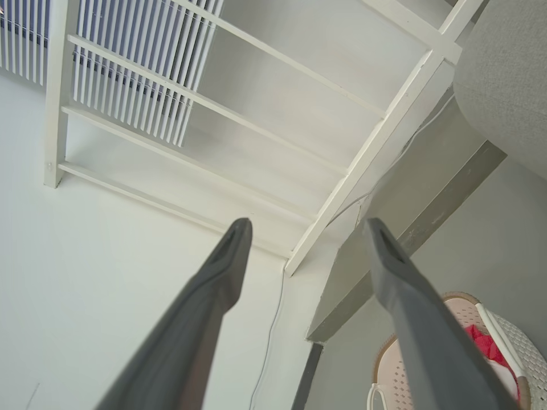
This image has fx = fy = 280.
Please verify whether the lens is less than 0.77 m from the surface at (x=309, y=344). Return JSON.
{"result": false}
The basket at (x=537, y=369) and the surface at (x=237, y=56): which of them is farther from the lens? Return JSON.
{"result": "surface at (x=237, y=56)"}
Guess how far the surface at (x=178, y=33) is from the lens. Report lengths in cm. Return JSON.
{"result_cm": 71.8}
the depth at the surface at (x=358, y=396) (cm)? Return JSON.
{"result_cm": 74.1}
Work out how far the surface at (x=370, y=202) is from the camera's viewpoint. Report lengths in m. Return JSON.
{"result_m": 0.994}
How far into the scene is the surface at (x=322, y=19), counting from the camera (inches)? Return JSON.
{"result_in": 32.0}
